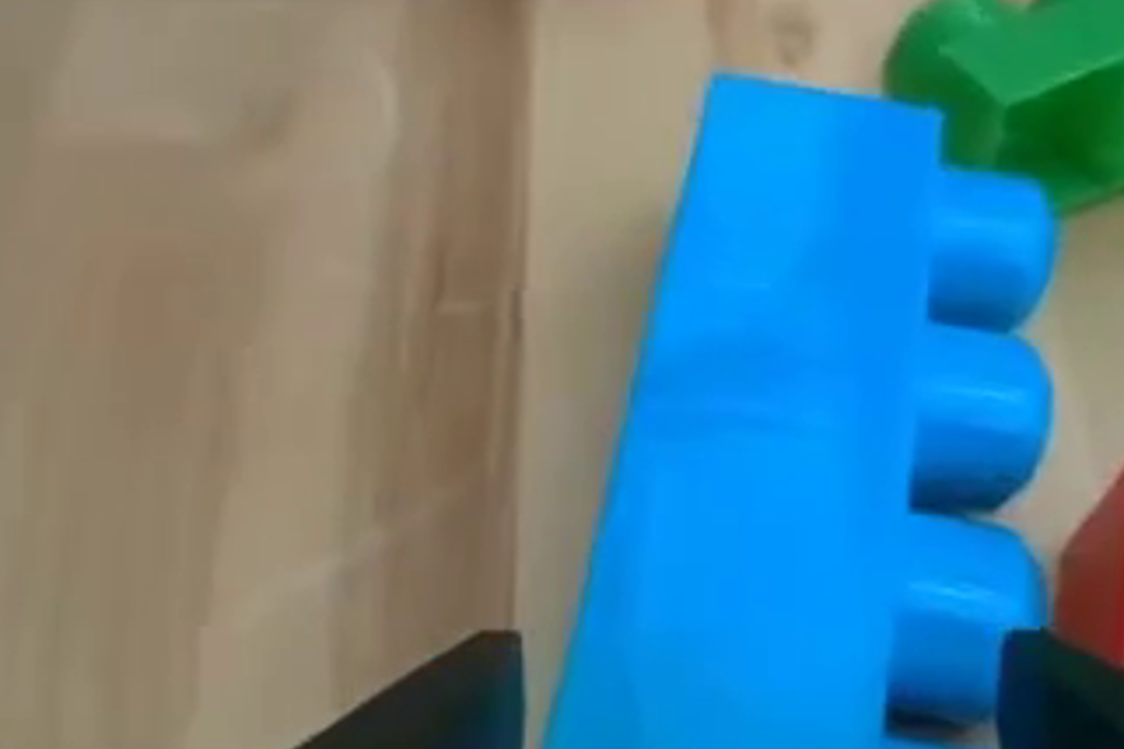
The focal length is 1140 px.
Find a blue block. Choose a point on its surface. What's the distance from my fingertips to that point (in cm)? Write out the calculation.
Where the fingertips would meet: at (763, 669), depth ≈ 10.9 cm
Blue block: at (786, 509), depth ≈ 14.2 cm
Forward = object depth - fingertip depth = 14.2 - 10.9 = 3.3 cm
Right of the fingertips ≈ 0.6 cm
Down from the fingertips ≈ -1.4 cm
Total distance = sqrt(forward^2 + right^2 + down^2) = sqrt(3.3^2 + 0.6^2 + (-1.4)^2) = 3.6 cm
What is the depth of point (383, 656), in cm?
16.7
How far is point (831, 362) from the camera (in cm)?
15.3
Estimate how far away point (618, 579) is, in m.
0.137
